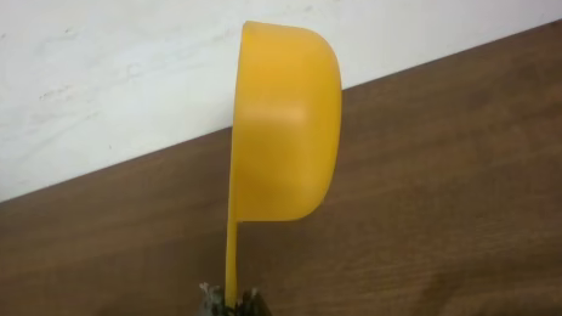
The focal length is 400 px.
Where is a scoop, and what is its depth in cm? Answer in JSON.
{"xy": [289, 89], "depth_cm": 10.2}
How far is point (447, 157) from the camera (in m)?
0.361
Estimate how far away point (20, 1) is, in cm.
38.5
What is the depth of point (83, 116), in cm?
51.3
